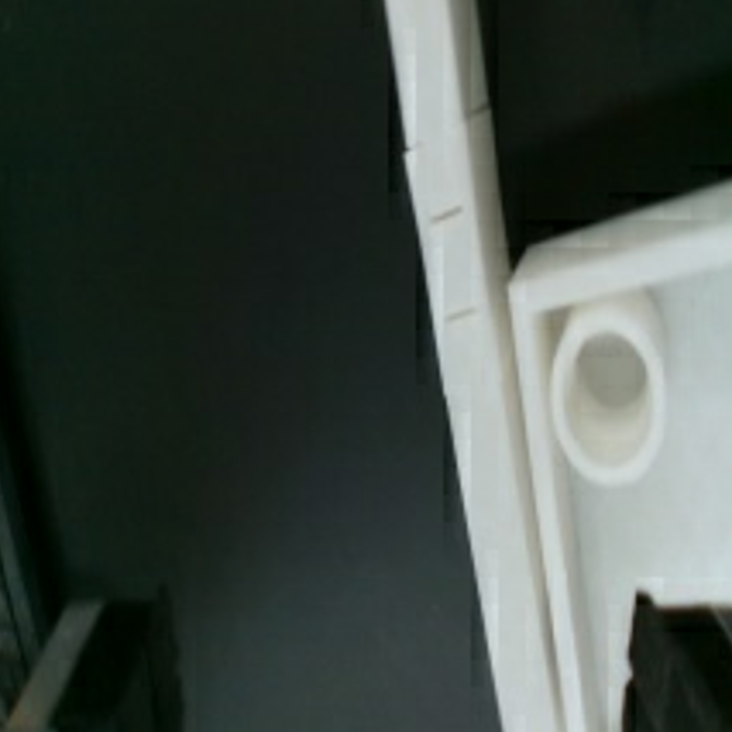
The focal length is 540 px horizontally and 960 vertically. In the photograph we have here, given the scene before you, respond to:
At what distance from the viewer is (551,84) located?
186mm

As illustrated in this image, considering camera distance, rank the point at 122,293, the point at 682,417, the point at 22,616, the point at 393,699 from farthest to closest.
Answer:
1. the point at 22,616
2. the point at 122,293
3. the point at 393,699
4. the point at 682,417

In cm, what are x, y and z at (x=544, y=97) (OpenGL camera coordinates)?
(6.2, 5.2, -18.8)

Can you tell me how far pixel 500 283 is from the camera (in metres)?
0.186

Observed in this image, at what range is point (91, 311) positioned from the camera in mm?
329

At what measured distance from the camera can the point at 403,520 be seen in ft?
0.816

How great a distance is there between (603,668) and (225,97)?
0.213 metres

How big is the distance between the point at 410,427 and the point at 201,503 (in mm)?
140

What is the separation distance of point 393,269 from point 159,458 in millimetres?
173

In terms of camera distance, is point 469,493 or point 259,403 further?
point 259,403

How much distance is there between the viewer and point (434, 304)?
0.189 m

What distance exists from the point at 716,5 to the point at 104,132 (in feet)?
0.925

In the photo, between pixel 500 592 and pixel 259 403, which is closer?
pixel 500 592

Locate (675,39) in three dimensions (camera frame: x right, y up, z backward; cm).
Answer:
(9.6, 5.7, -16.8)

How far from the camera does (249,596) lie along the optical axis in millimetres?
307

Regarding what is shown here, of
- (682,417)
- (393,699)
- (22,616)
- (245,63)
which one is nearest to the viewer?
(682,417)

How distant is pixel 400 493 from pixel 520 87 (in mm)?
111

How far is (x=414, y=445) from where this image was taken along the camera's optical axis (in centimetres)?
23.9

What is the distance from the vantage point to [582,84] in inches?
7.17

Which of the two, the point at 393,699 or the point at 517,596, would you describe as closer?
the point at 517,596

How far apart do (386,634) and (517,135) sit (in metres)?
0.146

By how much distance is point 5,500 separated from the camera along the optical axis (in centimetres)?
38.9

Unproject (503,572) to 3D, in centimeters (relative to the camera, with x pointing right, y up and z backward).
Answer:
(4.9, -4.2, -19.6)
